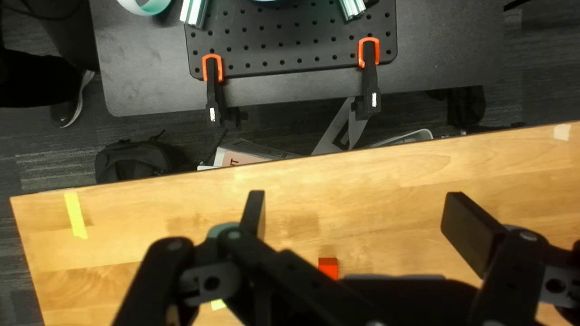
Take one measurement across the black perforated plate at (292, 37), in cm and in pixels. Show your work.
Real span ~ 31.4 cm
Edge pixels: (187, 40), (395, 28)
Apparent span = sqrt((395 - 187)**2 + (40 - 28)**2) = 208 px
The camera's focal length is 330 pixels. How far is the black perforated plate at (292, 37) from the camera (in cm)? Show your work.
Depth = focal length * real span / apparent span = 330 * 31.4 / 208 = 49.8 cm
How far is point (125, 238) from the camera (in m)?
0.598
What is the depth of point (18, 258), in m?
1.538
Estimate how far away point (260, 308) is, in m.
0.097
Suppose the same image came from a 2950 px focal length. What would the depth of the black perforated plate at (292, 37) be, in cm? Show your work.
Depth = focal length * real span / apparent span = 2950 * 31.4 / 208 = 445.3 cm
